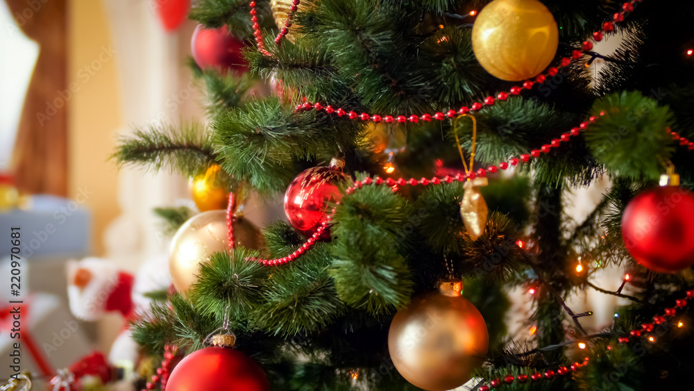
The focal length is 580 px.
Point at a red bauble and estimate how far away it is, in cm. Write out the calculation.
Position in the image: (314, 197)
Endpoints: (295, 228), (334, 159)
Size in the image = sqrt((334 - 295)^2 + (228 - 159)^2) = 79 px
Physical size: about 5.9 cm
Distance from the camera = focal length * physical size / size in the image = 580 * 5.9 / 79 = 43.3 cm
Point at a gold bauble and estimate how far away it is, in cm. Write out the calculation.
Position in the image: (205, 244)
Endpoints: (168, 267), (246, 219)
Size in the image = sqrt((246 - 168)^2 + (267 - 219)^2) = 92 px
Physical size: about 7.8 cm
Distance from the camera = focal length * physical size / size in the image = 580 * 7.8 / 92 = 49.2 cm
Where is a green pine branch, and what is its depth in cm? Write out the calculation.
Position in the image: (167, 150)
Endpoints: (116, 150), (213, 150)
Size in the image = 213 - 116 = 97 px
Physical size: about 8.6 cm
Distance from the camera = focal length * physical size / size in the image = 580 * 8.6 / 97 = 51.4 cm
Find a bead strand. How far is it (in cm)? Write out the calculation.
Position in the image: (301, 248)
Endpoints: (263, 265), (339, 204)
Size in the image = sqrt((339 - 263)^2 + (265 - 204)^2) = 97 px
Physical size: about 7.3 cm
Distance from the camera = focal length * physical size / size in the image = 580 * 7.3 / 97 = 43.6 cm
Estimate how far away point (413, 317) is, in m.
0.408
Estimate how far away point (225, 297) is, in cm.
40.1
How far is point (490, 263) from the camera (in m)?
0.426
